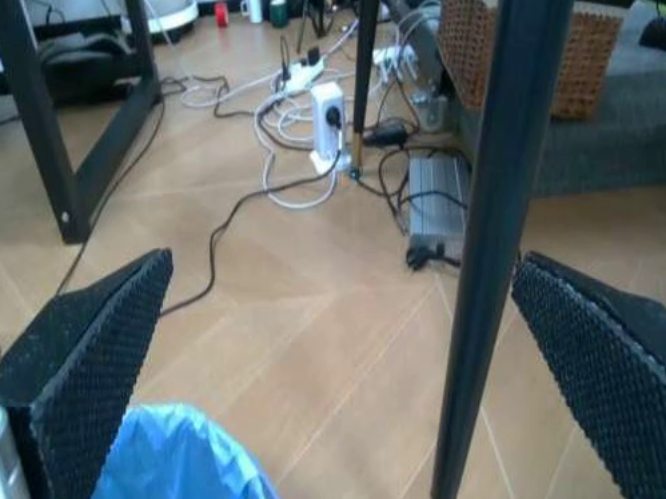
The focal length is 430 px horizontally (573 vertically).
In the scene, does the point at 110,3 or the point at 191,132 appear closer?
the point at 191,132

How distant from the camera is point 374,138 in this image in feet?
4.03

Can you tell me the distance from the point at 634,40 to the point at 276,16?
1.50 meters

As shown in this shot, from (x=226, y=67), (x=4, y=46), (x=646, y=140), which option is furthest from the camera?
(x=226, y=67)

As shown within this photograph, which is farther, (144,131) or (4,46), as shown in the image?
(144,131)

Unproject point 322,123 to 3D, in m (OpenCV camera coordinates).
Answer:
(-0.027, -0.240, 1.103)

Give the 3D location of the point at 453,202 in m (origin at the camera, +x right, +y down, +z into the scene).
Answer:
(0.248, -0.073, 0.907)

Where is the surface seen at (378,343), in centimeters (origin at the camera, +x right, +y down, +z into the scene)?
(7.9, 12.2, 75.2)

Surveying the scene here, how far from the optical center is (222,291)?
0.86 metres

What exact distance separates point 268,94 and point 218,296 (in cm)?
86.5

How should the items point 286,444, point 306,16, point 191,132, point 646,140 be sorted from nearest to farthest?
point 286,444, point 646,140, point 191,132, point 306,16

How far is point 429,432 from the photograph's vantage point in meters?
0.64

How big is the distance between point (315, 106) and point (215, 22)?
152.9 cm

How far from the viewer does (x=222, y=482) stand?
357 mm

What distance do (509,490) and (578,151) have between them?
0.66 m

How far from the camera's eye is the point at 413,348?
74.0 cm

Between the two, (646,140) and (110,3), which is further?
(110,3)

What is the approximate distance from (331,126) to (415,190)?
26.0cm

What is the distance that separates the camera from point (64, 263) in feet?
3.13

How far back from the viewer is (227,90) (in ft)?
5.32

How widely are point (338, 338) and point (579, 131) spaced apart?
2.154 feet

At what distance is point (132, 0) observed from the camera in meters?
1.44

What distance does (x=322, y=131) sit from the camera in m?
1.11
